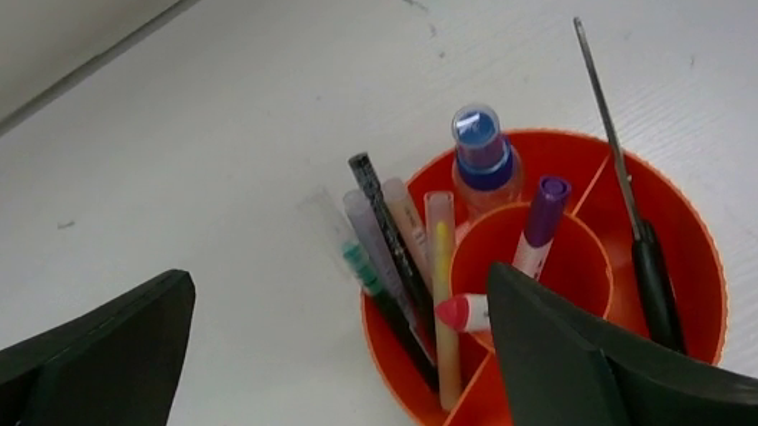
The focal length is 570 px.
Should the operator aim the camera further left or right to frame the purple marker near (x=551, y=195) in the middle? right
In a sideways sweep starting at the far right edge of the camera view, does the gripper line up with the blue-capped bottle near (x=488, y=174) before or after its current spot? before
After a quarter turn to the left, which edge would the purple marker near (x=551, y=195) be closer to, the top or bottom? top
